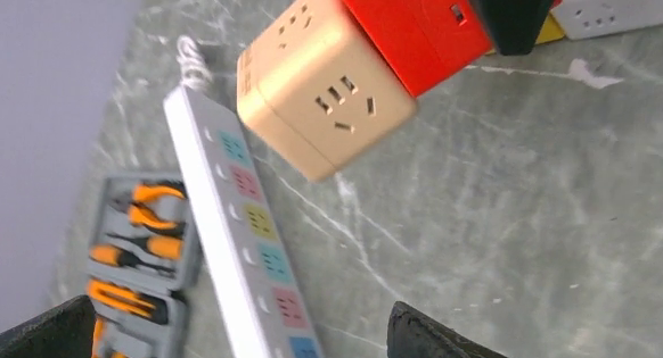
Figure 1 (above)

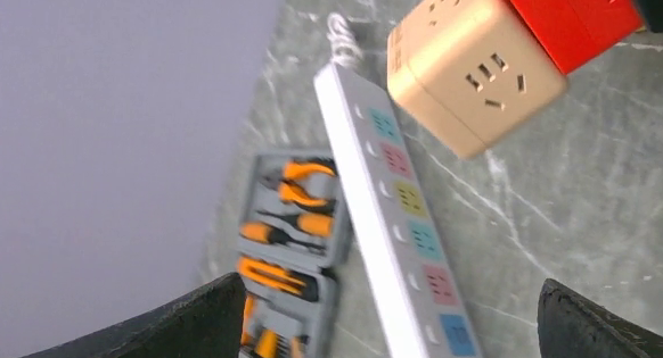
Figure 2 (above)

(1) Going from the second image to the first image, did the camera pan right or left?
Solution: Right.
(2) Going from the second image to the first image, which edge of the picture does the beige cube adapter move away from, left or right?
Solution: Right.
